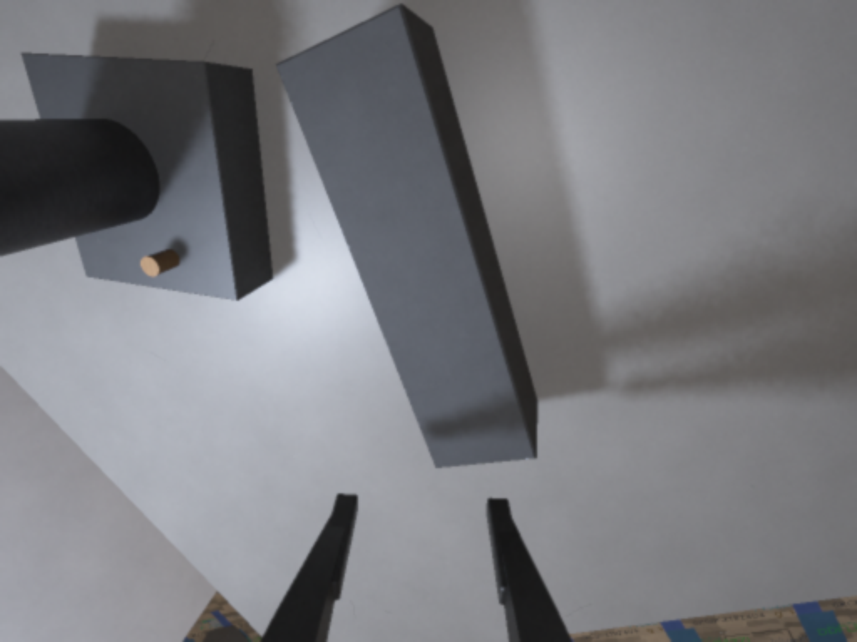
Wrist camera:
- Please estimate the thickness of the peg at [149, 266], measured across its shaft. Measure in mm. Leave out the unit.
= 8
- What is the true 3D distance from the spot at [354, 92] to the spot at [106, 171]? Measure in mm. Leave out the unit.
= 87
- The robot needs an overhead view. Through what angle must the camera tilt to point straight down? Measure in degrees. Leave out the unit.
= 28
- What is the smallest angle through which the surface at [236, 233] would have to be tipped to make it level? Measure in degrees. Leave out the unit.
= 89
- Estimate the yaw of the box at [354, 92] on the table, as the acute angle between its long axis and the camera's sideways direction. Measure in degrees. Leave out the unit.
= 71
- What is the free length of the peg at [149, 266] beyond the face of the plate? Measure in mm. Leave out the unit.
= 11
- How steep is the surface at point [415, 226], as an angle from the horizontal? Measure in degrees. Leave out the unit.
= 0
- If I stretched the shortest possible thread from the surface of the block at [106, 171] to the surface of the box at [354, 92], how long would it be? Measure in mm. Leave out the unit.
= 31
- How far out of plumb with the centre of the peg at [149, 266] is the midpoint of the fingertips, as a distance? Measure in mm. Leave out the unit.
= 130
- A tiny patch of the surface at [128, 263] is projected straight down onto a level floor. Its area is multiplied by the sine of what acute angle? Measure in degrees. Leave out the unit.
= 90
